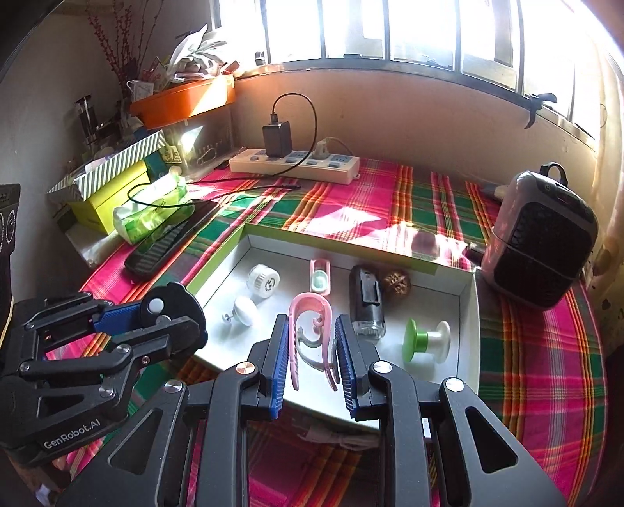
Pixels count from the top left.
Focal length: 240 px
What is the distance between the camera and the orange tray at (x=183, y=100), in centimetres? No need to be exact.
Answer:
35 cm
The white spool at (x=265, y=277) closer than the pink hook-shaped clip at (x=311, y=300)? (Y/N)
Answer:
N
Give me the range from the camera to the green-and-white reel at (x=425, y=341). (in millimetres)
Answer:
153 mm
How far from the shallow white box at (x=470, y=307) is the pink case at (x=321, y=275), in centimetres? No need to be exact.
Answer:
14 cm
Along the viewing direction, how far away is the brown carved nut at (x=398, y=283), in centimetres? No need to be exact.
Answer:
20 cm
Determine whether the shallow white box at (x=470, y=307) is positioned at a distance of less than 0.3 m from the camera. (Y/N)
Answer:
Y
